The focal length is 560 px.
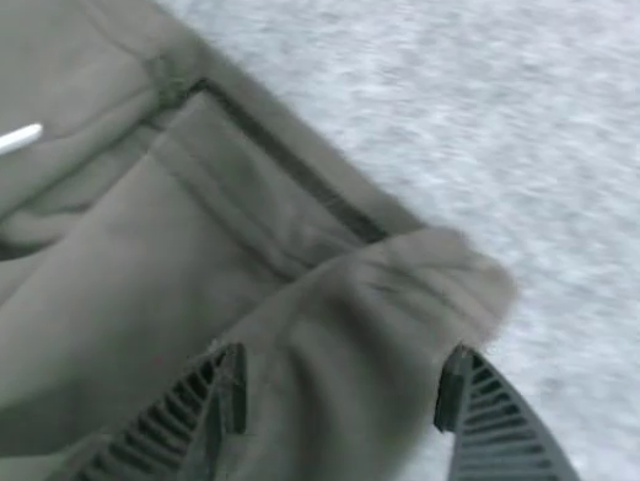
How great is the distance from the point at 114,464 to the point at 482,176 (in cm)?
15.1

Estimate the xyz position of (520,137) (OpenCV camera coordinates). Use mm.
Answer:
(70, -36, 201)

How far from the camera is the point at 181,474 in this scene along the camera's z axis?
0.09 metres

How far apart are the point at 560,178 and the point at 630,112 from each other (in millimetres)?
38

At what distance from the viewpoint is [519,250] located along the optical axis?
18.6cm

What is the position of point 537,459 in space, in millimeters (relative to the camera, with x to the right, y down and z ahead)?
(34, 34, 88)

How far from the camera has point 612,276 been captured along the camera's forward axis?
18.3 cm

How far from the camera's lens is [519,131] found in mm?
202

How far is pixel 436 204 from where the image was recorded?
0.19 meters

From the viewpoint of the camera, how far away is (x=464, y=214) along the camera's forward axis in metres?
0.19

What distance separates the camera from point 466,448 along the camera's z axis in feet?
0.30

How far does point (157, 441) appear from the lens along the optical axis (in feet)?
0.30

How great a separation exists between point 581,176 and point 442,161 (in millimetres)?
48

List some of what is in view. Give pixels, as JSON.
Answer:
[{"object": "olive shirt", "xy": [133, 246]}]
